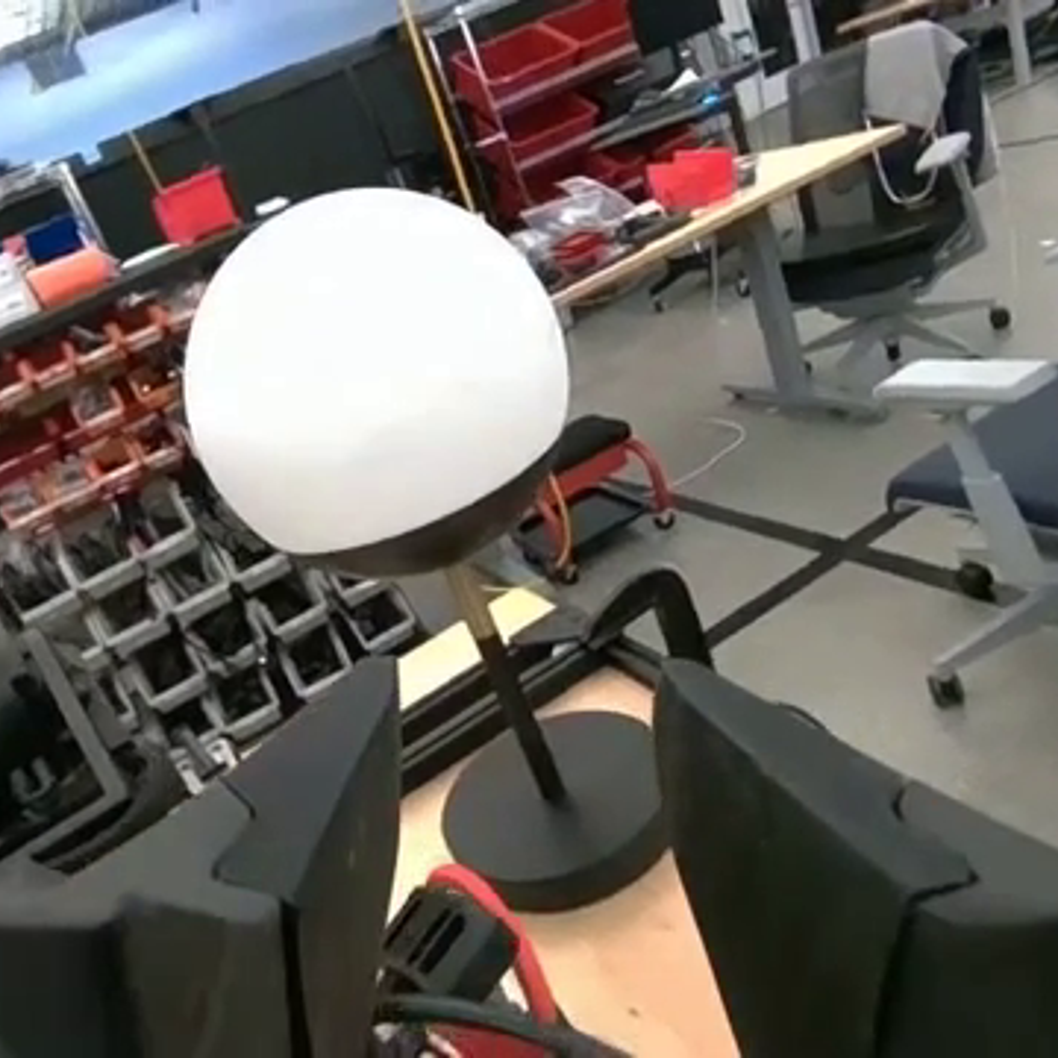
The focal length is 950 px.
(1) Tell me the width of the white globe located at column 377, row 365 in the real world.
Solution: My estimate is 18.4 cm.
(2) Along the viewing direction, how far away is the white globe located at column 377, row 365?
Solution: The white globe located at column 377, row 365 sits about 42.7 cm away.
